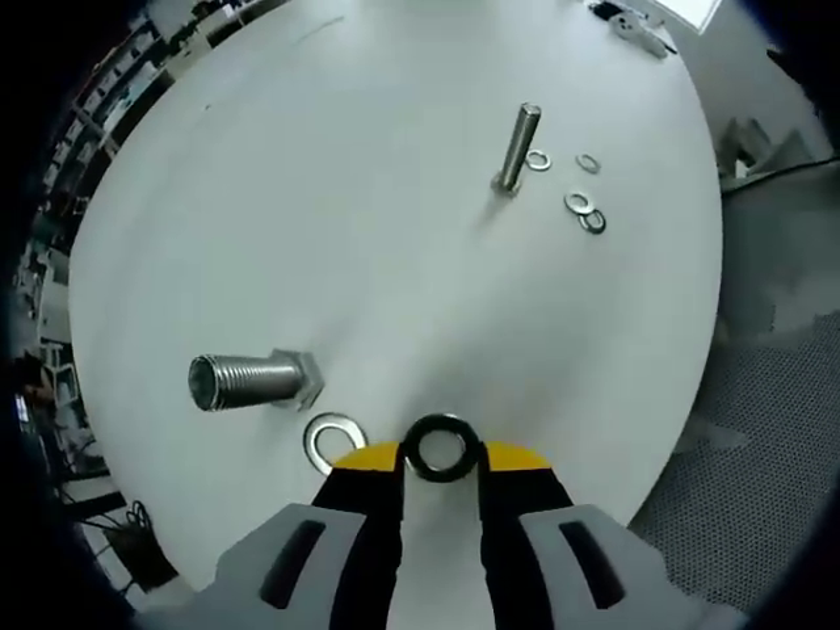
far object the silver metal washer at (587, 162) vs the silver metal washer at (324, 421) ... The silver metal washer at (587, 162)
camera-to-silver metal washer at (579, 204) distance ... 0.14 m
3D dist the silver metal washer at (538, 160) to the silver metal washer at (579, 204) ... 0.04 m
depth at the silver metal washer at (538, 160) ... 0.15 m
